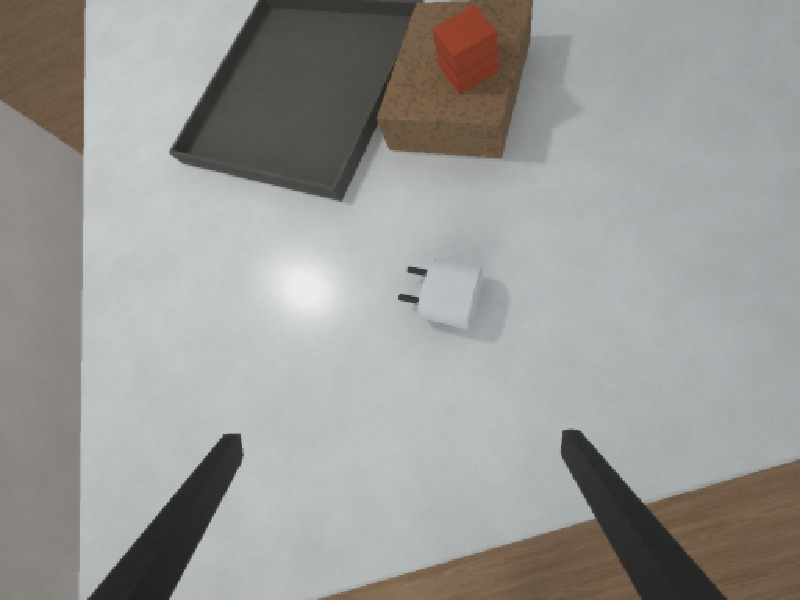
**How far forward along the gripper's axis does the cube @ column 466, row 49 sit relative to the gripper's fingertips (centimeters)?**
That'd be 17.5 cm.

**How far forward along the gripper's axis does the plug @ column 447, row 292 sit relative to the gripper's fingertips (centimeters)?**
That'd be 13.2 cm.

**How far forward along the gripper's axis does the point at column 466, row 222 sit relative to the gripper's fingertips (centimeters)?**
That'd be 18.1 cm.

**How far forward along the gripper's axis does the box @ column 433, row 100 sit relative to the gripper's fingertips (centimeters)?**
That'd be 20.0 cm.

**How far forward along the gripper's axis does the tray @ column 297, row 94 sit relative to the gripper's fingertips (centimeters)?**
That'd be 28.7 cm.

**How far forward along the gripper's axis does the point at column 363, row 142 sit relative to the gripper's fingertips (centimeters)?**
That'd be 23.3 cm.

